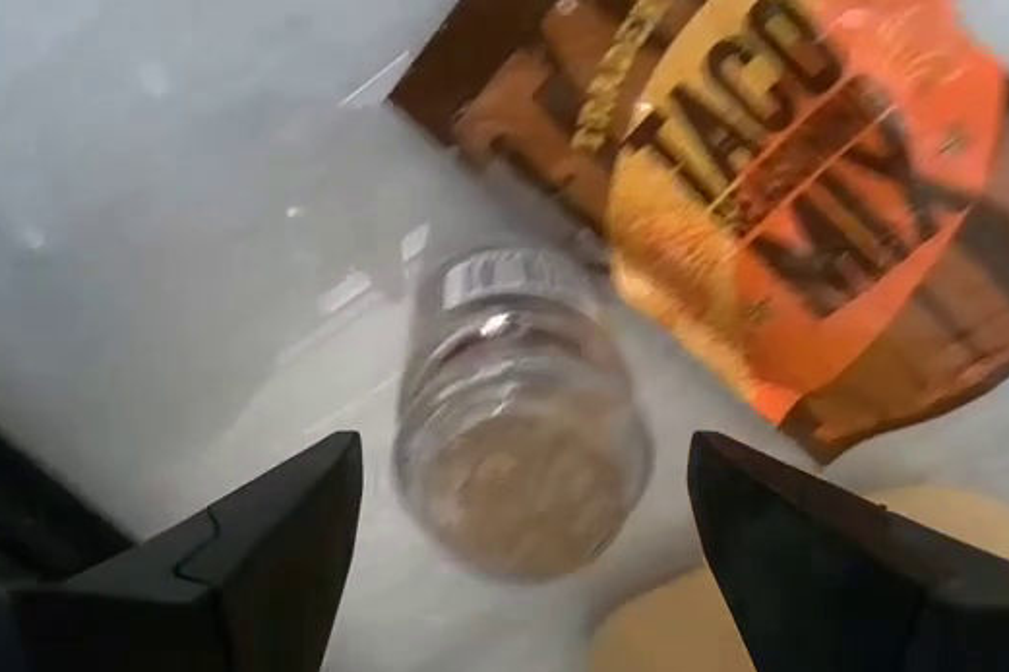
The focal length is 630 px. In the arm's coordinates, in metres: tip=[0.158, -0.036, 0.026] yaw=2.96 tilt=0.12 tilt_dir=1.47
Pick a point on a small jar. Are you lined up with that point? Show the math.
Small jar: at (518, 465)
Going straight down, the gripper lands at: (532, 463)
Error right in the image ≈ -0.004 m
Error up in the image ≈ 0.012 m
Image right, in the arm's axes = (cos(yaw), sin(yaw)) = (cos(2.96), sin(2.96)) = (-0.984, 0.181)
Image up, in the arm's axes = (-sin(yaw), cos(yaw)) = (-0.181, -0.984)
Move = error right * image right + error up * image up = -0.004 * (-0.984, 0.181) + 0.012 * (-0.181, -0.984) = (0.002, -0.013) m
Target = tip + move = (0.158, -0.036) + (0.002, -0.013) = (0.160, -0.049) m
Length of the move = sqrt(0.002^2 + (-0.013)^2) = 0.013 m
Lined up (within 0.02 m)? 0.013 < 0.02, so yes
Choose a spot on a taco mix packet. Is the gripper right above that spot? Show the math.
Taco mix packet: at (820, 213)
Going straight down, the gripper lands at: (532, 463)
Error right in the image ≈ 0.054 m
Error up in the image ≈ 0.036 m
Image right, in the arm's axes = (cos(yaw), sin(yaw)) = (cos(2.96), sin(2.96)) = (-0.984, 0.181)
Image up, in the arm's axes = (-sin(yaw), cos(yaw)) = (-0.181, -0.984)
Move = error right * image right + error up * image up = 0.054 * (-0.984, 0.181) + 0.036 * (-0.181, -0.984) = (-0.060, -0.026) m
Target = tip + move = (0.158, -0.036) + (-0.060, -0.026) = (0.098, -0.062) m
Length of the move = sqrt((-0.060)^2 + (-0.026)^2) = 0.065 m
Lined up (within 0.02 m)? 0.065 >= 0.02, so no
